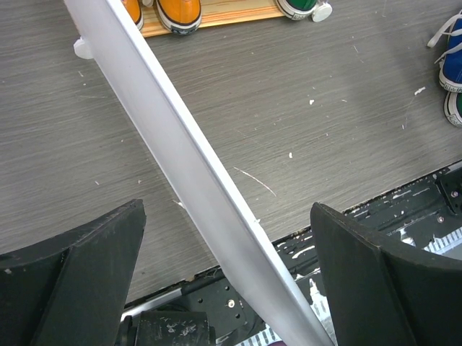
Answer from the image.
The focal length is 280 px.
If the gripper slid straight sideways into the orange shoe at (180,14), which side of the orange shoe, as the camera sees it, would not take the hit, right or left? Return JSON.
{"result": "left"}
Judged from the camera's view, is the sentence 'the orange shoe is not on the gripper's left' false or true? Return JSON.
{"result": "false"}
